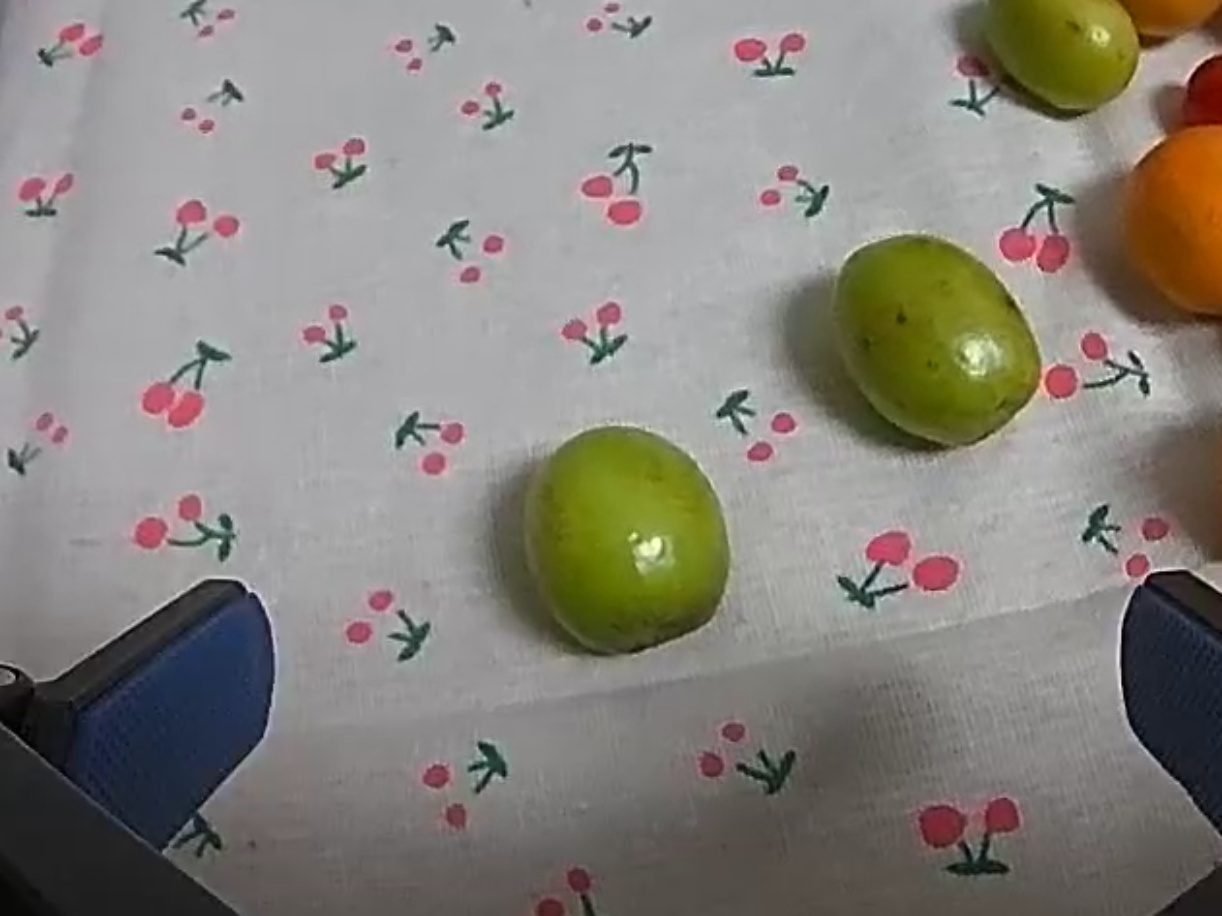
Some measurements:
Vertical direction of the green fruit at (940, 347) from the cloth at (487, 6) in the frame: down
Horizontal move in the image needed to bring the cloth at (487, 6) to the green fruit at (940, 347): right.
